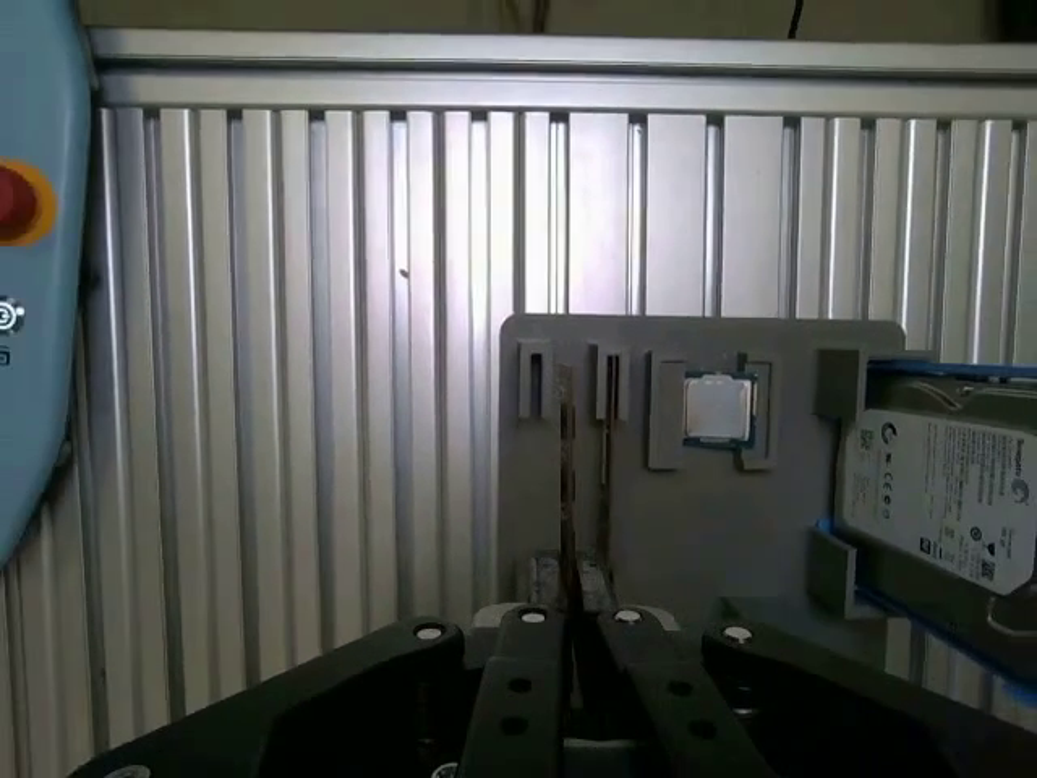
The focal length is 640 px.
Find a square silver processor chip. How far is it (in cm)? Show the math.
Pixel: (718, 397)
Opposite edges: (684, 410), (754, 410)
Apparent size = 754 - 684 = 70 px
True size ≈ 3.3 cm
Distance = focal length · true size / apparent size = 640 · 3.3 / 70 = 30.2 cm
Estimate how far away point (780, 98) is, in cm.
31.5
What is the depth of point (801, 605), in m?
0.33
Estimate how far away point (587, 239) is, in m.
0.32
